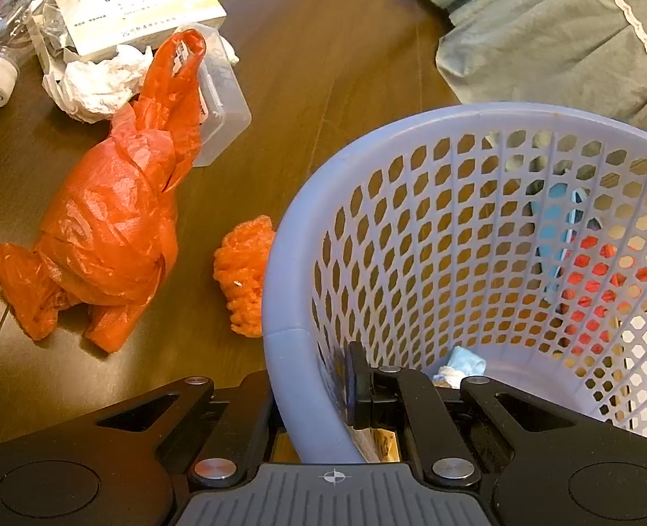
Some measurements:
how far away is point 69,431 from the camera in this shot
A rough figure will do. 2 inches.
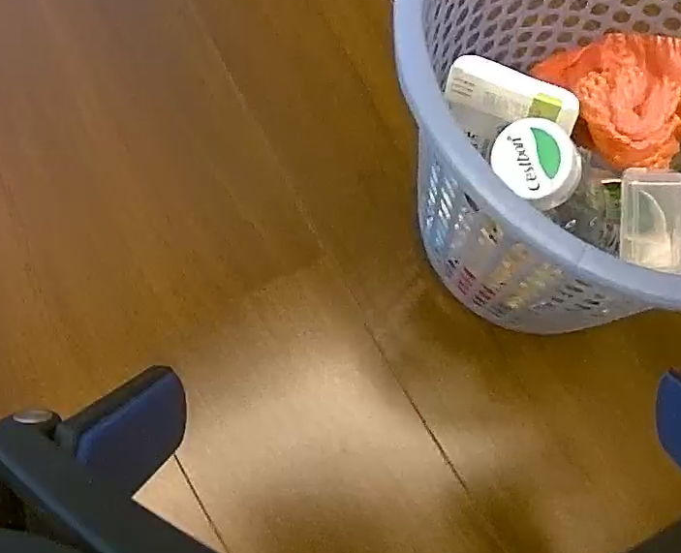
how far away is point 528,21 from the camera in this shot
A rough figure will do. 15 inches.
